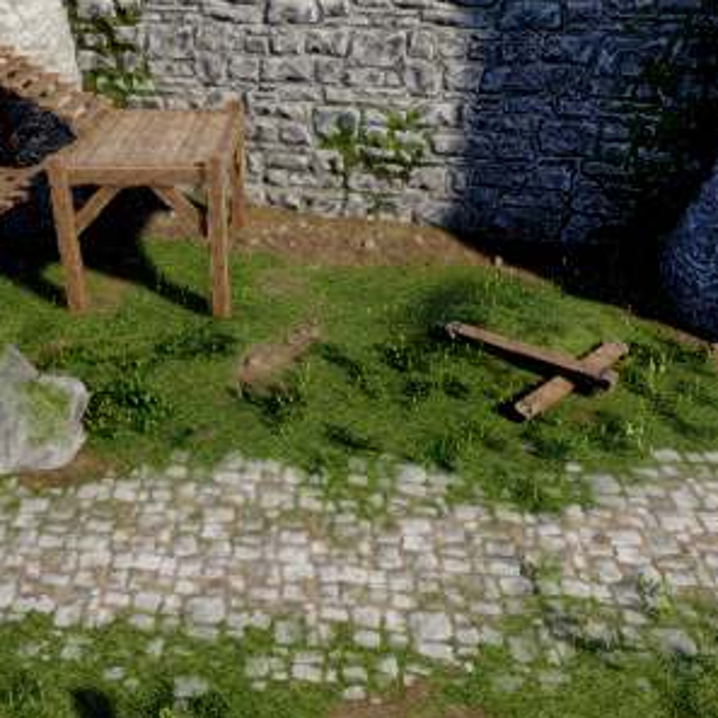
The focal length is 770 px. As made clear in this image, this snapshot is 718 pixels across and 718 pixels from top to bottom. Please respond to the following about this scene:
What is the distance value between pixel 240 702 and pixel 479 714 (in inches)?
103

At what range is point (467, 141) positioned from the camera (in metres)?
17.9

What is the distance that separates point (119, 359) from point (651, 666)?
9.67 meters

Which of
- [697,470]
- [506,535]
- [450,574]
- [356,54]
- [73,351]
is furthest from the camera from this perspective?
[356,54]

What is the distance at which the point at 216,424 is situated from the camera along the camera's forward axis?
499 inches

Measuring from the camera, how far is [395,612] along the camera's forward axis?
392 inches

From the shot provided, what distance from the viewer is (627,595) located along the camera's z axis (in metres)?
10.6

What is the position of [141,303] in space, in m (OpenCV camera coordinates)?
(-4.62, -1.17, 15.63)

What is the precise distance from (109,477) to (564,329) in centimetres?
881

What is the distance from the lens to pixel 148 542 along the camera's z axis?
10.5m

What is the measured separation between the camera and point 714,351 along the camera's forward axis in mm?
15822

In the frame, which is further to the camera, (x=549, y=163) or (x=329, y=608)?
(x=549, y=163)

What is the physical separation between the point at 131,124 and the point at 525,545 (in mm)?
11460

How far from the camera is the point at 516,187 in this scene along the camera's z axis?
18.2 m

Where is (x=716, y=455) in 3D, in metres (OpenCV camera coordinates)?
(5.28, 1.47, 13.16)

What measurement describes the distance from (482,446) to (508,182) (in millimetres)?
7627

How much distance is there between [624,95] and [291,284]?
7.69m

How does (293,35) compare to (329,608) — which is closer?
(329,608)

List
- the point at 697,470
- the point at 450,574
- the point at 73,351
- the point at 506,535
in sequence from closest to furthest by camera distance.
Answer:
the point at 450,574 → the point at 506,535 → the point at 697,470 → the point at 73,351

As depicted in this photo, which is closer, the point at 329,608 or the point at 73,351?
the point at 329,608

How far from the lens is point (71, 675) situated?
8.65 meters

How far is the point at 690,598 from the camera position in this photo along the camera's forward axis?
35.0 feet

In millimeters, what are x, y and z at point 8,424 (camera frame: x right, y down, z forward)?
(-5563, 1042, 11444)
